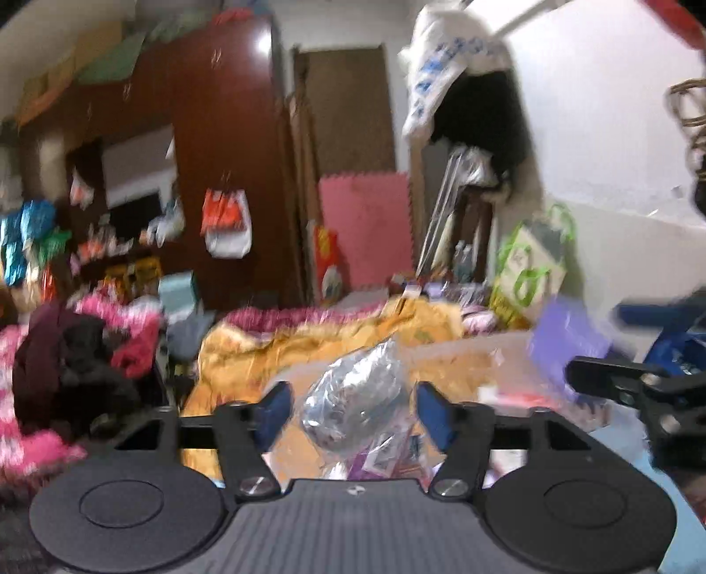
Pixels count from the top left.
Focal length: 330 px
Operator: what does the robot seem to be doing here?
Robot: it seems to be moving a shiny, crinkly silver packet into or out of a clear plastic bin.
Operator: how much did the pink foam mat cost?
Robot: can't tell from the photo
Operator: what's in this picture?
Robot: a black gripper with a shiny silver packet between its blue-tipped fingers, over a clear bin in a cluttered room with a dark wooden wardrobe, piles of clothes and a pink mat against the back wall.
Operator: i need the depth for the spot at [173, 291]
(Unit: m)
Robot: 2.14 m
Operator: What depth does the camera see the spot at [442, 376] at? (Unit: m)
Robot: 0.31 m
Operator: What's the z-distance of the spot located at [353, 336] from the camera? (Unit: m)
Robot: 1.06 m
